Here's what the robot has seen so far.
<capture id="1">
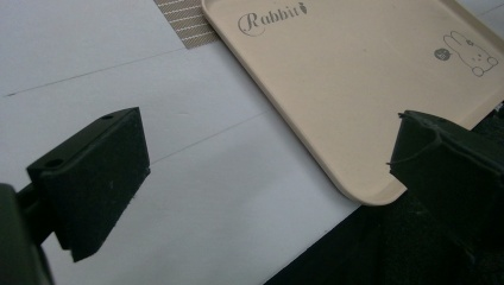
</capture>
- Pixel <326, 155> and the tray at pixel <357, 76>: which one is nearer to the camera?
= pixel <326, 155>
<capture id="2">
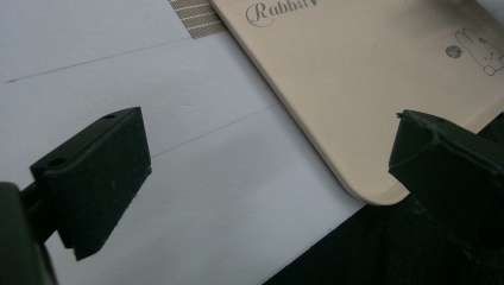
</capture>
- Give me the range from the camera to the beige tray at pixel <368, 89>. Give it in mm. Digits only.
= 252
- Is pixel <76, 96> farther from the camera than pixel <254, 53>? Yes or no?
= No.
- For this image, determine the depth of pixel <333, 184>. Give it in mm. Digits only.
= 201
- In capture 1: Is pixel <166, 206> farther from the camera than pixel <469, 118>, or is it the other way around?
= pixel <469, 118>
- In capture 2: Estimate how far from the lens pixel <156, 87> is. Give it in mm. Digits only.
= 199
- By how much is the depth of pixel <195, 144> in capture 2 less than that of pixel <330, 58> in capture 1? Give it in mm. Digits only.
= 85
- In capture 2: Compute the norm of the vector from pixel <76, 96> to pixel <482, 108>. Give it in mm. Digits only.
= 392
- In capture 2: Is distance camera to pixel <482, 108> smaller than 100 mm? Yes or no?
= No.
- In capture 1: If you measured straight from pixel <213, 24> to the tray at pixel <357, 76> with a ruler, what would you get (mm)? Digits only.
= 156
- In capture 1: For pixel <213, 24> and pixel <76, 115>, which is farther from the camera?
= pixel <213, 24>
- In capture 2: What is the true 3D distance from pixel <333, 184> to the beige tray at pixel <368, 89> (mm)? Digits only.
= 112
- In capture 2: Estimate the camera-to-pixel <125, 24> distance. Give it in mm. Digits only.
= 218
